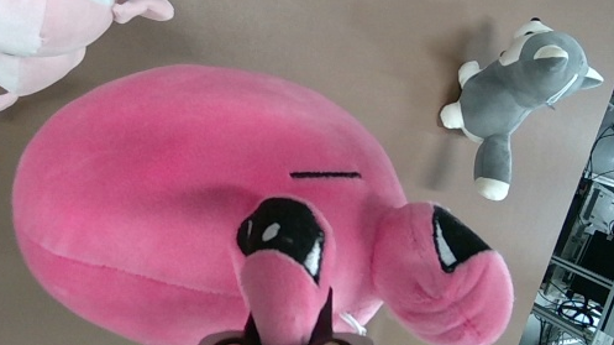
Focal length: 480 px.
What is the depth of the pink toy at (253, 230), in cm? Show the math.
Physical span ≈ 19.2 cm
Endpoints: (40, 130), (492, 342)
Apparent span = √((492 − 40)² + (342 − 130)²) = 499 px
Distance from the camera = focal length × physical span / apparent span = 480 × 19.2 / 499 = 18.5 cm
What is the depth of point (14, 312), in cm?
45.5
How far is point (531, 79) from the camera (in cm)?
64.0
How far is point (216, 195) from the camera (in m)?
0.18
